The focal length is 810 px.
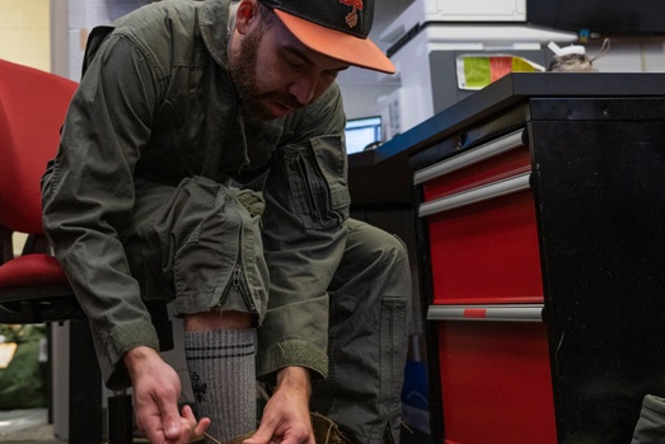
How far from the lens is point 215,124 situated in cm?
117

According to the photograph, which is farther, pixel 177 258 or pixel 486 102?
pixel 486 102

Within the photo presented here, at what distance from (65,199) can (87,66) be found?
0.75ft

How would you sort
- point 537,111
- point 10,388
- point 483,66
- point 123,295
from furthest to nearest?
point 10,388, point 483,66, point 537,111, point 123,295

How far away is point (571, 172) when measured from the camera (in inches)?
48.4

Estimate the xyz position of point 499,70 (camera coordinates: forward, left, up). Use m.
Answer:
(2.12, -0.42, 0.39)

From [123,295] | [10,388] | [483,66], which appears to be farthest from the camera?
[10,388]

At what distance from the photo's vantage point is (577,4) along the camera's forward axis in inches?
211

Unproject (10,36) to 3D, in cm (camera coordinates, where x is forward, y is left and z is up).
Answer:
(494, 204, 118)

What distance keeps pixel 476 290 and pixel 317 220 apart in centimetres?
37

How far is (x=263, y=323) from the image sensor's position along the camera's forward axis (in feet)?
3.59

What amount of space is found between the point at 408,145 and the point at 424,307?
1.08 feet

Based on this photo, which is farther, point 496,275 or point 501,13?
point 501,13

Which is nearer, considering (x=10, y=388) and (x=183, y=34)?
(x=183, y=34)

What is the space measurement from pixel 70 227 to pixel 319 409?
0.51m

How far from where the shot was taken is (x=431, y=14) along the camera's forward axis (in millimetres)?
2073

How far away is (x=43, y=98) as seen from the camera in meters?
1.58

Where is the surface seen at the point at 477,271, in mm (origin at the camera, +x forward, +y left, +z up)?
(1468, -251, -86)

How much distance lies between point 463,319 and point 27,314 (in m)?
0.76

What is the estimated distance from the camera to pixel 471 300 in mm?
1486

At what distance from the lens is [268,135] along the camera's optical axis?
1.24m

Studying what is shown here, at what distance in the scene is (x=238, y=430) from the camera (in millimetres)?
1019

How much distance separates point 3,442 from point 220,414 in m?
1.77
